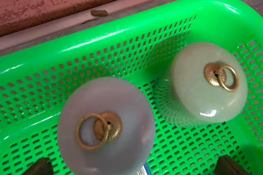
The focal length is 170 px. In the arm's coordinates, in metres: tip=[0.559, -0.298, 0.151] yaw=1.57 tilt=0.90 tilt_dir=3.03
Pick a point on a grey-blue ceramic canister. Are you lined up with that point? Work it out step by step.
Grey-blue ceramic canister: at (106, 130)
Where the gripper would land if lowered vertically: (126, 161)
Gap right in the picture ≈ -0.016 m
Gap up in the picture ≈ 0.020 m
Picture right, in the arm's axes = (cos(yaw), sin(yaw)) = (cos(1.57), sin(1.57)) = (0.001, 1.000)
Picture up, in the arm's axes = (-sin(yaw), cos(yaw)) = (-1.000, 0.001)
Move = gap right · picture right + gap up · picture up = -0.016 · (0.001, 1.000) + 0.020 · (-1.000, 0.001) = (-0.020, -0.016) m
Goal = tip + move = (0.559, -0.298) + (-0.020, -0.016) = (0.539, -0.314) m
Distance to move = √((-0.020)² + (-0.016)²) = 0.026 m
Lined up (within 0.02 m)? 0.026 ≥ 0.02, so no
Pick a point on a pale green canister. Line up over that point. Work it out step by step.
Pale green canister: at (205, 80)
Where the gripper would land if lowered vertically: (126, 161)
Gap right in the picture ≈ 0.072 m
Gap up in the picture ≈ 0.063 m
Picture right, in the arm's axes = (cos(yaw), sin(yaw)) = (cos(1.57), sin(1.57)) = (0.001, 1.000)
Picture up, in the arm's axes = (-sin(yaw), cos(yaw)) = (-1.000, 0.001)
Move = gap right · picture right + gap up · picture up = 0.072 · (0.001, 1.000) + 0.063 · (-1.000, 0.001) = (-0.063, 0.072) m
Goal = tip + move = (0.559, -0.298) + (-0.063, 0.072) = (0.496, -0.226) m
Distance to move = √((-0.063)² + 0.072²) = 0.096 m
Lined up before moving (within 0.02 m)? 0.096 ≥ 0.02, so no
